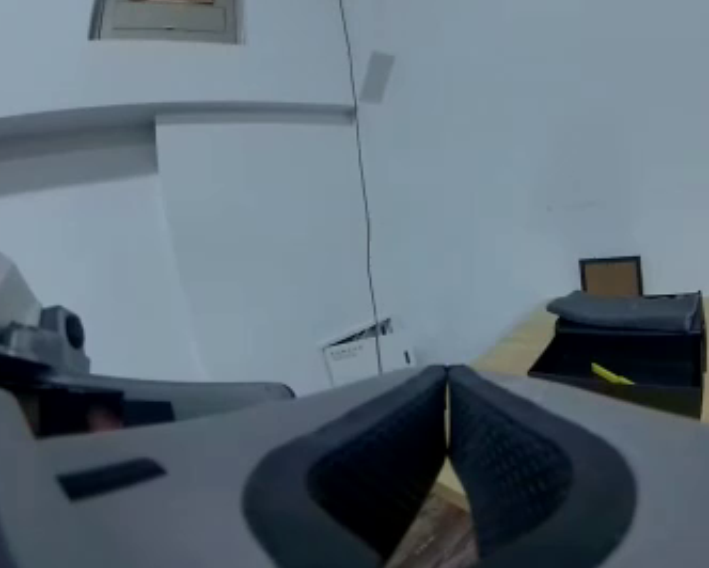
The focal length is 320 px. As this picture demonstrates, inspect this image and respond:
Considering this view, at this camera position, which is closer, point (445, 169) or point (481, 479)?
point (481, 479)

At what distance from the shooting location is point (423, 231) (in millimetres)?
1106

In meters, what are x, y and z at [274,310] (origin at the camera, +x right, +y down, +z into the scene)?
(-0.247, 0.084, 1.040)

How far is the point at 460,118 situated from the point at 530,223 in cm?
38.4

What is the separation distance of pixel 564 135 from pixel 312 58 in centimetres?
86.5

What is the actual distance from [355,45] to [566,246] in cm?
100.3

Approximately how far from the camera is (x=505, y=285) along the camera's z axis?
2.910 ft

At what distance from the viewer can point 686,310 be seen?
1.042 feet

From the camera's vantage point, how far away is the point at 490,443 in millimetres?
86

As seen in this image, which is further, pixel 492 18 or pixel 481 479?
pixel 492 18

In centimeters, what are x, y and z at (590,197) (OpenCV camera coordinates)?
(54.1, -18.5, 59.5)

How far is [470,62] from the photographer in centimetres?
73.9

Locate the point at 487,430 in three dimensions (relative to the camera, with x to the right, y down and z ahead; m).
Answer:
(0.036, 0.044, 0.086)

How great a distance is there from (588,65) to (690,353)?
640mm

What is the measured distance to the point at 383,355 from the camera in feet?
3.637

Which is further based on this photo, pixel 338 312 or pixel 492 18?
pixel 338 312

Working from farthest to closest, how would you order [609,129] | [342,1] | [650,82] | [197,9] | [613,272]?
[342,1] → [197,9] → [613,272] → [609,129] → [650,82]

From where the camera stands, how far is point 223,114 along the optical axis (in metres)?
0.897

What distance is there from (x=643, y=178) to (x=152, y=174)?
1.267 m

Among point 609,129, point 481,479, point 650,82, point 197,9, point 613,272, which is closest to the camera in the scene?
point 481,479

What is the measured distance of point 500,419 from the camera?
0.262 ft

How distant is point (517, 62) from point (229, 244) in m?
0.953

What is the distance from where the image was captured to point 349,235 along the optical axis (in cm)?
114.6
